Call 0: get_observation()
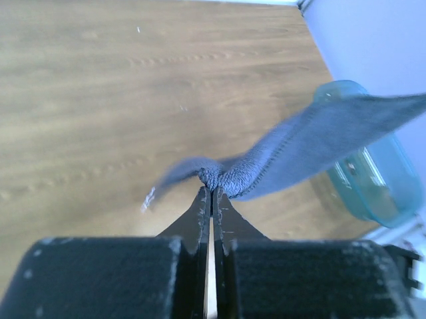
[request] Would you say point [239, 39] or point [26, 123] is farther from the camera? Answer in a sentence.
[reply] I think point [239, 39].
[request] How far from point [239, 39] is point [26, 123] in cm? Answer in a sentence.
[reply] That's roughly 53.5 centimeters.
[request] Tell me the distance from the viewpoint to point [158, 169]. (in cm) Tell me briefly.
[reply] Looks like 49.9 centimeters.
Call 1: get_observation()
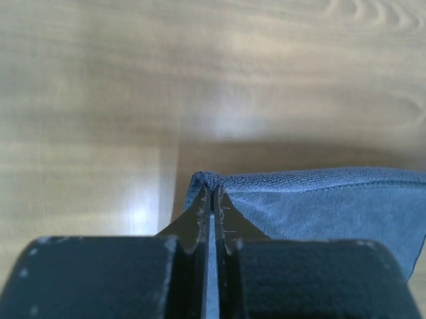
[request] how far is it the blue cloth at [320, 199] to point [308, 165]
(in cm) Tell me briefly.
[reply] approx 3.4 centimeters
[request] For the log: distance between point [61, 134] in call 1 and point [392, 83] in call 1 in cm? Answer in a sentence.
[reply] I'd say 25.6 centimeters.
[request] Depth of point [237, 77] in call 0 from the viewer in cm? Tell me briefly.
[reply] Looks like 64.6 centimeters.
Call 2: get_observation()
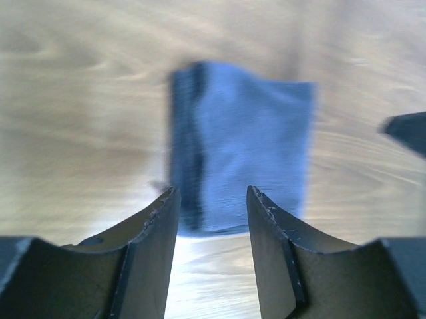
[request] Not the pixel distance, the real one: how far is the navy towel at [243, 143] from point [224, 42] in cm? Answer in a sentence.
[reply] It comes to 9.4 centimeters.
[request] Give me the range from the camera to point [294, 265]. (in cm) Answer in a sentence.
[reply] I'd estimate 6.1 centimeters.
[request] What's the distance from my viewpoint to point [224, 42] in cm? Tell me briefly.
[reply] 23.6 centimeters.
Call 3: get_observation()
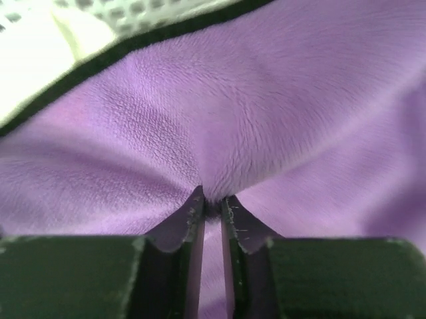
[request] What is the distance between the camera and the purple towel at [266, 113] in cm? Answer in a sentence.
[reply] The purple towel at [266, 113] sits about 13.5 centimeters away.
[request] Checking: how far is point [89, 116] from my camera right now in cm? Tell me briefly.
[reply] Somewhere near 13.1 centimeters.
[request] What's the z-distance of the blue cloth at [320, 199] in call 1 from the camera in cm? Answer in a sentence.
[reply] The blue cloth at [320, 199] in call 1 sits about 22.6 centimeters away.
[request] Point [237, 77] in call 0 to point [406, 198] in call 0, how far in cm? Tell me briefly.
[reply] approx 54.2 centimeters
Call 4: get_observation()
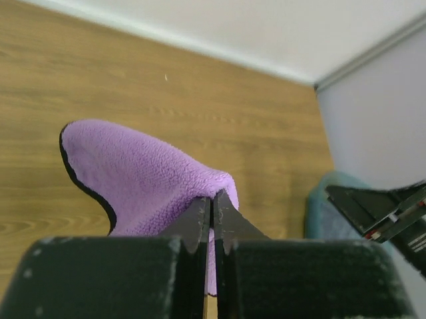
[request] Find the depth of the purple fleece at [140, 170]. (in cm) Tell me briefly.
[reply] Close to 15.6 centimeters.
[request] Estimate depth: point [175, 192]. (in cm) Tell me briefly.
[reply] 13.3 centimeters from the camera.
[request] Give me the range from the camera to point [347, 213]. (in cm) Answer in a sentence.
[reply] It's 38.8 centimeters away.
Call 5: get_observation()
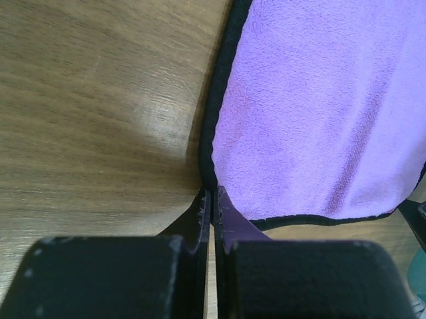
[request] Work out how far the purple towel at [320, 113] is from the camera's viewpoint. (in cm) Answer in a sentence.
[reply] The camera is 17.4 centimeters from the purple towel at [320, 113].
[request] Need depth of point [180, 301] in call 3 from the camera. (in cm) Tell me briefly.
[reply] Estimated at 6.2 centimeters.
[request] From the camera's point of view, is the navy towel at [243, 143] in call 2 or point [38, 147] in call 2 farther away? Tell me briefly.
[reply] Probably the navy towel at [243, 143] in call 2.
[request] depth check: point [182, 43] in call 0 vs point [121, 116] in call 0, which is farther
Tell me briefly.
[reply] Probably point [182, 43] in call 0.
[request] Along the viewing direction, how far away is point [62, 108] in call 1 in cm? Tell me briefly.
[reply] 15.7 centimeters, roughly.
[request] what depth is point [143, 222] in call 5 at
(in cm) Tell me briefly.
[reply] 14.0 centimeters from the camera.
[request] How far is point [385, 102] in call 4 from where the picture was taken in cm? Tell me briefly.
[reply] 74.2 centimeters from the camera.
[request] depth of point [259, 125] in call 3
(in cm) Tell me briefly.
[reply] Maybe 13.5 centimeters.
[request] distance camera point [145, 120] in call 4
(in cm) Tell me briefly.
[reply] Approximately 51.8 centimeters.
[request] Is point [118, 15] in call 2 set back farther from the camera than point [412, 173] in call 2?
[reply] no
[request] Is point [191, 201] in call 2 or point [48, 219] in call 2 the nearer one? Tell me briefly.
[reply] Going with point [48, 219] in call 2.
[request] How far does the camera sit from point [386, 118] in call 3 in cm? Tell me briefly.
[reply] 15.6 centimeters from the camera.
